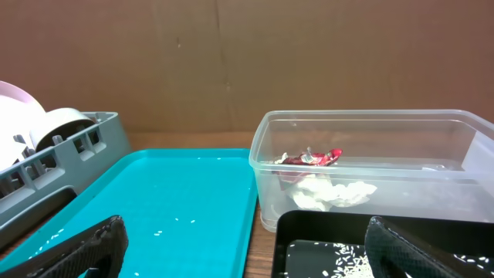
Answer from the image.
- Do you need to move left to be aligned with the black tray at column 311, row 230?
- No.
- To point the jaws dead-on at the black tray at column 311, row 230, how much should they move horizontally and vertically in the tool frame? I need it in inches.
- You'd move 3.2 inches right and 6.4 inches down.
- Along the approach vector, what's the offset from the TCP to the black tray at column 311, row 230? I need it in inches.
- Roughly 6.4 inches ahead of the tips.
